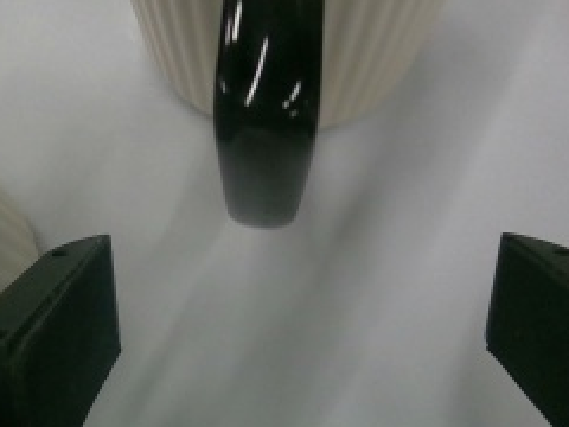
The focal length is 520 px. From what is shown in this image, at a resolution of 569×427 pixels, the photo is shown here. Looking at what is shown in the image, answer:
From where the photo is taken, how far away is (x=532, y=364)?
0.089 metres

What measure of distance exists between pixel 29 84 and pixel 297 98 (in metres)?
0.124

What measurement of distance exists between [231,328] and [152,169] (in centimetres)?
5.1

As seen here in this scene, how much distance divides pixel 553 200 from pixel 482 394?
0.060 m

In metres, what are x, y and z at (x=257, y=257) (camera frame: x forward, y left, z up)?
(0.141, 0.008, -0.012)

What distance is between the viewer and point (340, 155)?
153 millimetres

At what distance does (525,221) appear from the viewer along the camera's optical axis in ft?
0.494

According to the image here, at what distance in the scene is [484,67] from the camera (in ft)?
0.547

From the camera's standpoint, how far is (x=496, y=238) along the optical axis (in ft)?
0.486

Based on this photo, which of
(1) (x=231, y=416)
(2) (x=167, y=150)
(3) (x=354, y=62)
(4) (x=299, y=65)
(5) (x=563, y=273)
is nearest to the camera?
(4) (x=299, y=65)

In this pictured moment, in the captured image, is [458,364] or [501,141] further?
[501,141]

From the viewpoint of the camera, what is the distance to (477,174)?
6.07 inches

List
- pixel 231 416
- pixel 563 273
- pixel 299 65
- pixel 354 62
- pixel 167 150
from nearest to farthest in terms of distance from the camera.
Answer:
pixel 299 65
pixel 563 273
pixel 354 62
pixel 231 416
pixel 167 150

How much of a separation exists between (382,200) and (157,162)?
6.6 centimetres

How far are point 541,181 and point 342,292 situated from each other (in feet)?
0.225

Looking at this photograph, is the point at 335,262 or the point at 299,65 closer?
the point at 299,65

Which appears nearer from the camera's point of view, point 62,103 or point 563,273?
point 563,273

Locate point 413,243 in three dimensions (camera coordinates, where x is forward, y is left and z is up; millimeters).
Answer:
(146, -36, -8)

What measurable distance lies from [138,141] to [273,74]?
0.099m

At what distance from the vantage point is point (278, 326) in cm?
13.5

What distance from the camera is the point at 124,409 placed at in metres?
0.125

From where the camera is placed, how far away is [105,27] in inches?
6.39

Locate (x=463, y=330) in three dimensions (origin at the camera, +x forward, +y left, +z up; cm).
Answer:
(13.9, -4.7, -3.1)
